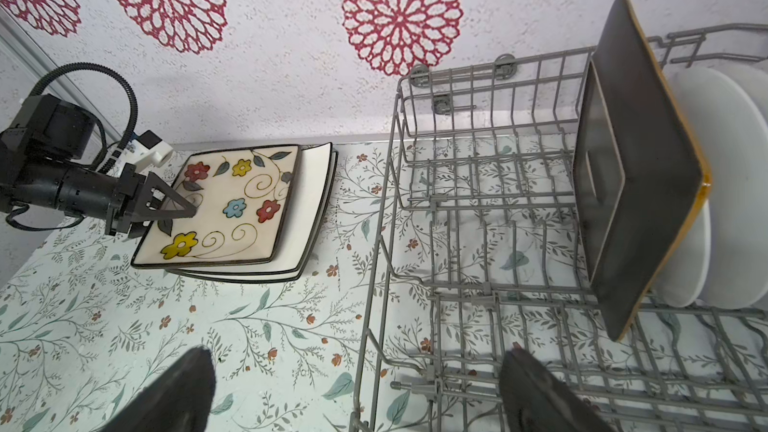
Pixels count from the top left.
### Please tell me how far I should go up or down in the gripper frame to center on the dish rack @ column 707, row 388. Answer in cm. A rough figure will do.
down 16

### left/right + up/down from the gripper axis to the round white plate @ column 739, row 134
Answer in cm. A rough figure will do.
right 24 / up 2

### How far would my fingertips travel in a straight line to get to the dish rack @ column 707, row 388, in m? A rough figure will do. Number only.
0.33

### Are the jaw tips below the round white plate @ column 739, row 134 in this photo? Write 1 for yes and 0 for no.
1

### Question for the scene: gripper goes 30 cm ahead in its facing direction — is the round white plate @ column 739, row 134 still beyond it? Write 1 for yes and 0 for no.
0

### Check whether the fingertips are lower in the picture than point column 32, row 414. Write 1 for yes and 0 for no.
0

